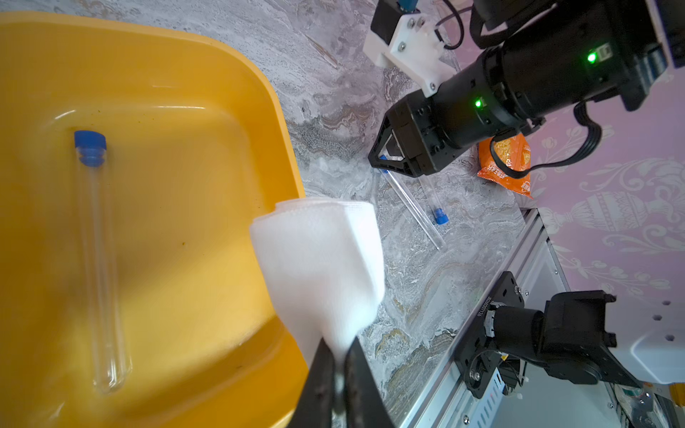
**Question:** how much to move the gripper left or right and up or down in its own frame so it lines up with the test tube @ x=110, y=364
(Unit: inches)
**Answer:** 5.8 in left; 2.6 in down

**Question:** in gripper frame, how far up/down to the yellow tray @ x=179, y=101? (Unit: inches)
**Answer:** 2.9 in up

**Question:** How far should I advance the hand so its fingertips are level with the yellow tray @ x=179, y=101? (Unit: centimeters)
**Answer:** About 15.5 cm

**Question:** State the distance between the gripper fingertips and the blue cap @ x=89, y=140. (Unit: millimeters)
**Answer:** About 205 mm

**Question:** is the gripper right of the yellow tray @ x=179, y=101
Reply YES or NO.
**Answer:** YES

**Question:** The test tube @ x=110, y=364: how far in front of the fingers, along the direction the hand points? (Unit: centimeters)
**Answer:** About 3.4 cm

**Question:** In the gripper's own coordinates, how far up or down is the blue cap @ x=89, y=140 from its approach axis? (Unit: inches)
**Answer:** 2.1 in up

